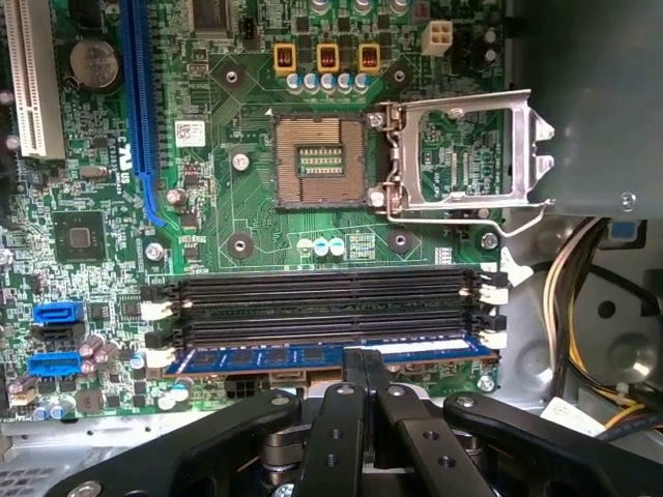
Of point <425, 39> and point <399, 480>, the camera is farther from point <425, 39>.
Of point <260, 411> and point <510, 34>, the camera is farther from point <510, 34>.
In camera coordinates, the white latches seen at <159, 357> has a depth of 0.176m.
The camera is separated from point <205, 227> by 0.188m.
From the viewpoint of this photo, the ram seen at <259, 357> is 0.176m away.
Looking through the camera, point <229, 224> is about 0.188m away.
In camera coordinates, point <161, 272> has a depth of 0.188m.
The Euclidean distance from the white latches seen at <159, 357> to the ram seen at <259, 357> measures 0.044m.
